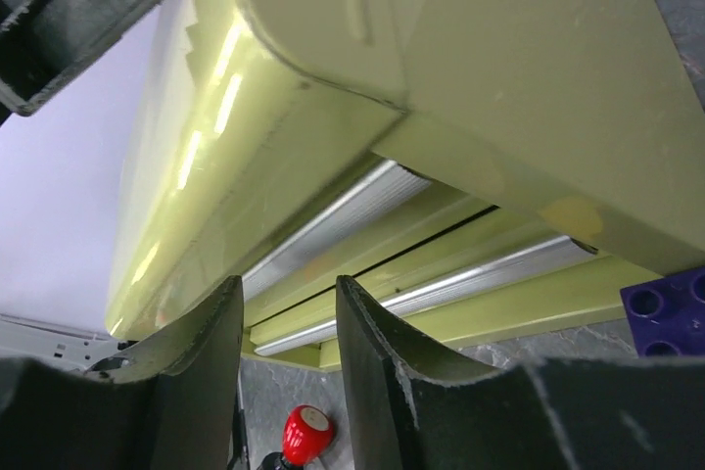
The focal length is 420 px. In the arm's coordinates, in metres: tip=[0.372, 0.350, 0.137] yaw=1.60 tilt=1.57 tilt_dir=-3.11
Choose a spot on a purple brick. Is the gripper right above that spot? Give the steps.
Purple brick: at (666, 303)
Where the gripper would land: (289, 284)
Error right in the picture ≈ 0.071 m
Error up in the picture ≈ -0.020 m
Picture right, in the arm's axes = (cos(yaw), sin(yaw)) = (cos(1.60), sin(1.60)) = (-0.029, 1.000)
Picture up, in the arm's axes = (-sin(yaw), cos(yaw)) = (-1.000, -0.029)
Move = error right × picture right + error up × picture up = 0.071 × (-0.029, 1.000) + (-0.020) × (-1.000, -0.029) = (0.018, 0.072) m
Target = tip + move = (0.372, 0.350) + (0.018, 0.072) = (0.390, 0.422) m
Length of the move = √(0.018² + 0.072²) = 0.074 m
Lined up (within 0.02 m)? 0.074 ≥ 0.02, so no
